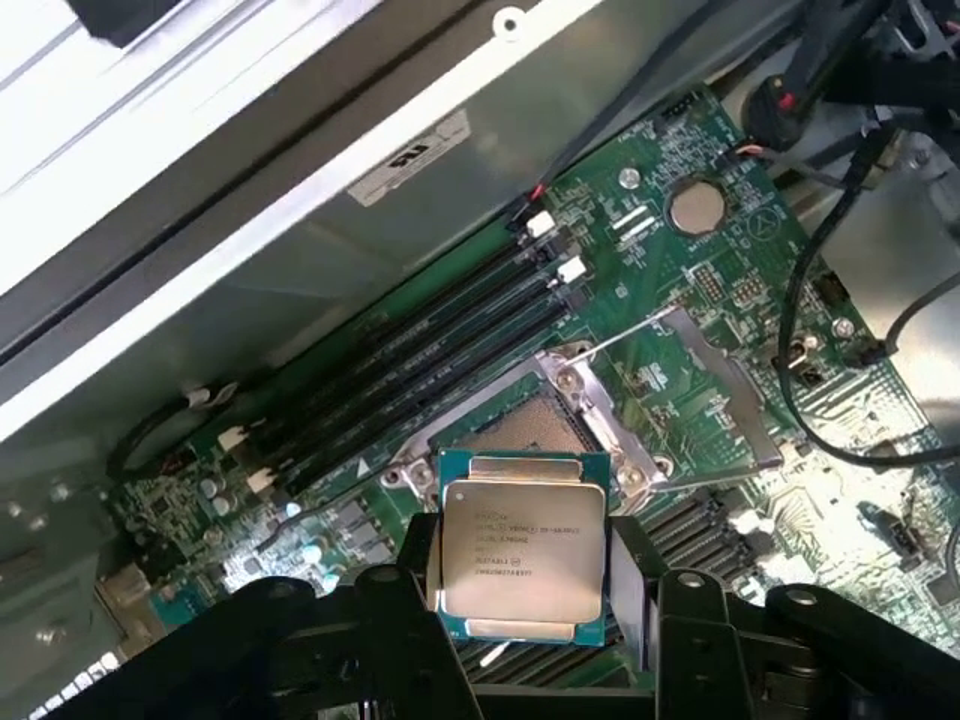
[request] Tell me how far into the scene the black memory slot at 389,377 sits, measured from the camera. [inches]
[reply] 9.6
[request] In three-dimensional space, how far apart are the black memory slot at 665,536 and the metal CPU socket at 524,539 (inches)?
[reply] 4.7
